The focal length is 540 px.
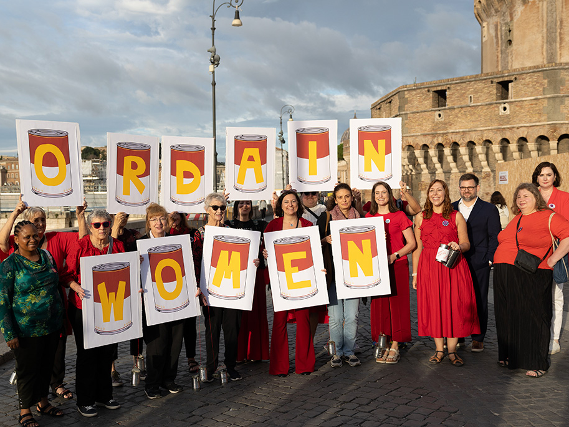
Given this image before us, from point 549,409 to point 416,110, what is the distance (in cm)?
3544

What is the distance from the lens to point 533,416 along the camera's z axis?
4.29 metres

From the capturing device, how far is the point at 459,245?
580 centimetres

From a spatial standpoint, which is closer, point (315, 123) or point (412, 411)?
point (412, 411)

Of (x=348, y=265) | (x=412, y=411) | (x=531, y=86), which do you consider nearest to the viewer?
(x=412, y=411)

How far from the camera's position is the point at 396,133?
20.2 ft

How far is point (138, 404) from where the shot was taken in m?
4.79

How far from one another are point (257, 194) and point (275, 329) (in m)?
1.45

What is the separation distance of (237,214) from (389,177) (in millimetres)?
1769

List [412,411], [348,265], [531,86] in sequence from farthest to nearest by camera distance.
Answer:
[531,86], [348,265], [412,411]

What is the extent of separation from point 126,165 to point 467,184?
3765 mm

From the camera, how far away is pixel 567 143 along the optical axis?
33581 mm

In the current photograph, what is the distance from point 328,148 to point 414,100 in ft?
111

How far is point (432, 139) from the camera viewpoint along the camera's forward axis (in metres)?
37.8

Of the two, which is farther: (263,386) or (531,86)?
(531,86)

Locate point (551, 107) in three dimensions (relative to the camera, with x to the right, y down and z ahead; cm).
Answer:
(1635, -648, 3317)

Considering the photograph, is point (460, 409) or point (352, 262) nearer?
point (460, 409)

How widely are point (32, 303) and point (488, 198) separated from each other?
35.2 meters

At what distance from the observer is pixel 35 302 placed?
4191mm

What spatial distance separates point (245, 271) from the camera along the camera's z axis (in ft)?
17.7

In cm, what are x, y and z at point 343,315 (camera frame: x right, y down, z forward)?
(65, 112, 595)

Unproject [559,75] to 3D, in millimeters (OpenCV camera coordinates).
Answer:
(16622, -8312, 32732)

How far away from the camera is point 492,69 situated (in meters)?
42.7
